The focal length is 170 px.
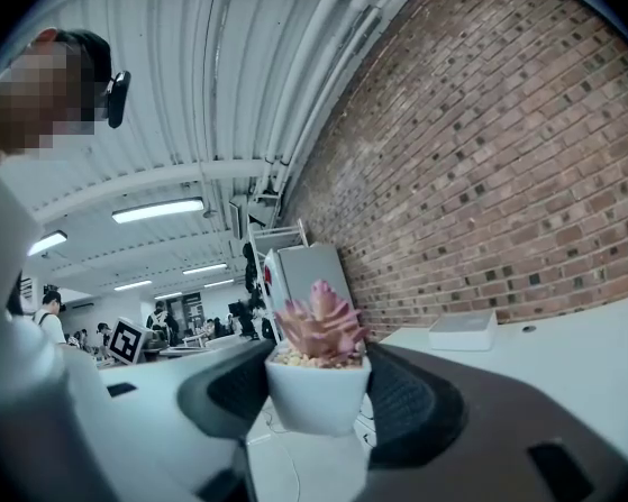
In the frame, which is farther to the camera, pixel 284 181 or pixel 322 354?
pixel 284 181

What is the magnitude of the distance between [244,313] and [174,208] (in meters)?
3.389

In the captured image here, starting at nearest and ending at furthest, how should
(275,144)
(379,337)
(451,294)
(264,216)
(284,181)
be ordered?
1. (451,294)
2. (379,337)
3. (275,144)
4. (284,181)
5. (264,216)

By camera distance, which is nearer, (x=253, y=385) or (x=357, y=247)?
(x=253, y=385)

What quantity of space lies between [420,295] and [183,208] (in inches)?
100.53

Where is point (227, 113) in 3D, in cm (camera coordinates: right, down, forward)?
(-88.3, -139.0, 135.7)

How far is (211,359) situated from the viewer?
0.060 m

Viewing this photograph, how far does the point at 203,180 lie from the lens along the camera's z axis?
1755mm

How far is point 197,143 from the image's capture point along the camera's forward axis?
133.5 centimetres

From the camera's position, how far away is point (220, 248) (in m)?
3.952

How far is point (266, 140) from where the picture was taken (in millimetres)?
1803

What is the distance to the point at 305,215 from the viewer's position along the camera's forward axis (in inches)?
81.18

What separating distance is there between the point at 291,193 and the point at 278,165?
21.26 inches

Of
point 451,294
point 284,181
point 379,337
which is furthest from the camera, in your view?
point 284,181

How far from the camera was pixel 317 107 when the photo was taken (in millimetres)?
1163

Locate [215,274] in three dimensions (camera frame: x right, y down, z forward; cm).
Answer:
(-269.7, 62.4, 424.1)

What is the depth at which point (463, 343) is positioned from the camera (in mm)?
453

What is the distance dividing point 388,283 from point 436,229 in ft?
1.585

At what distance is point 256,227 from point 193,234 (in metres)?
1.833

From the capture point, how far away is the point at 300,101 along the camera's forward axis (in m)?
1.311

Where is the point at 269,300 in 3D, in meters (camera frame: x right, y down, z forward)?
(-0.440, 0.479, 1.583)

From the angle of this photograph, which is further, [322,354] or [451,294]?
[451,294]

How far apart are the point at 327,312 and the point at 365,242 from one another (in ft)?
3.874
